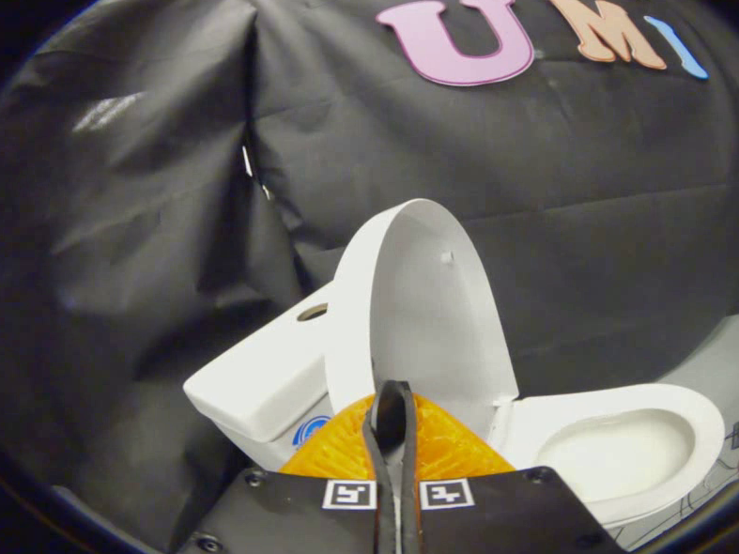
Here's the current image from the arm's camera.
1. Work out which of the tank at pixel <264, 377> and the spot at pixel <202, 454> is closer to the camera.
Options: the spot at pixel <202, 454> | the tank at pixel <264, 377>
the tank at pixel <264, 377>
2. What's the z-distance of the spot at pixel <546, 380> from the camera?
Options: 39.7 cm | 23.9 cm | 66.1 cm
66.1 cm
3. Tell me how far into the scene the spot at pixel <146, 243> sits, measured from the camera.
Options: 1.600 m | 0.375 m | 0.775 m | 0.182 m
0.375 m
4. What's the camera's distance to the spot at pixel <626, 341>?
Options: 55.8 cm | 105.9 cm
55.8 cm
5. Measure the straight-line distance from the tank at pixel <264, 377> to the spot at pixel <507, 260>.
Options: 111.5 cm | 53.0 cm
53.0 cm
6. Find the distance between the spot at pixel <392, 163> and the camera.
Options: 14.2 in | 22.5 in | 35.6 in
22.5 in
